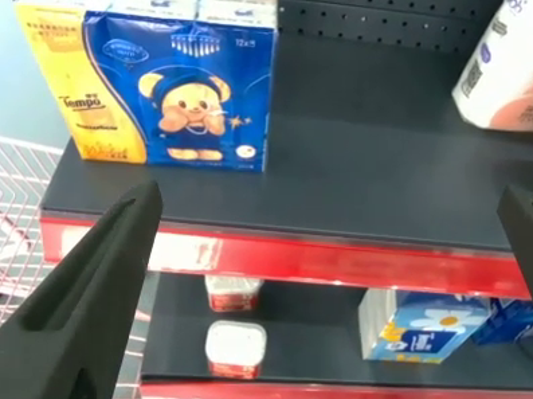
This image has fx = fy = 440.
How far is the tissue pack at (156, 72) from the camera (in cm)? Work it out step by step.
Physical span: about 16.0 cm
Edge pixels: (39, 62), (270, 83)
Apparent span = sqrt((270 - 39)^2 + (83 - 62)^2) = 232 px
Distance from the camera = focal length * physical span / apparent span = 440 * 16.0 / 232 = 30.3 cm
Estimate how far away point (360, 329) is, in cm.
76.8
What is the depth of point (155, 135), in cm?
35.5
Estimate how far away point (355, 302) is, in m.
0.79
